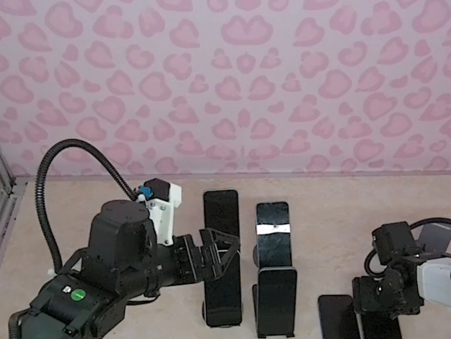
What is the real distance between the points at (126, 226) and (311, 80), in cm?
66.7
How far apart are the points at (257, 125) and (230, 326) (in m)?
0.475
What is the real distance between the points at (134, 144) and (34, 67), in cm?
27.3
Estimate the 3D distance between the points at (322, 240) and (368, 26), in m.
0.450
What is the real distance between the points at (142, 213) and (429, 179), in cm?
90.6
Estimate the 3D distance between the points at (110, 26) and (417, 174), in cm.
81.1
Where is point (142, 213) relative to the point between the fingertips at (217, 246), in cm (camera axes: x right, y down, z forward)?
-8.7, -4.7, -16.6
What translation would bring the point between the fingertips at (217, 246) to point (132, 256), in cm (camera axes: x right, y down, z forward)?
-9.9, 0.4, -16.7
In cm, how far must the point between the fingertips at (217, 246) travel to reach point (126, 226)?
21.7
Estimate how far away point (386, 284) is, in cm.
84.1
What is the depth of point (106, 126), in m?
1.149
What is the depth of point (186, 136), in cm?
116.9
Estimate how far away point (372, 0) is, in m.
0.938
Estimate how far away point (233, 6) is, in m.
0.945
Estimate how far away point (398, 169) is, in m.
1.267
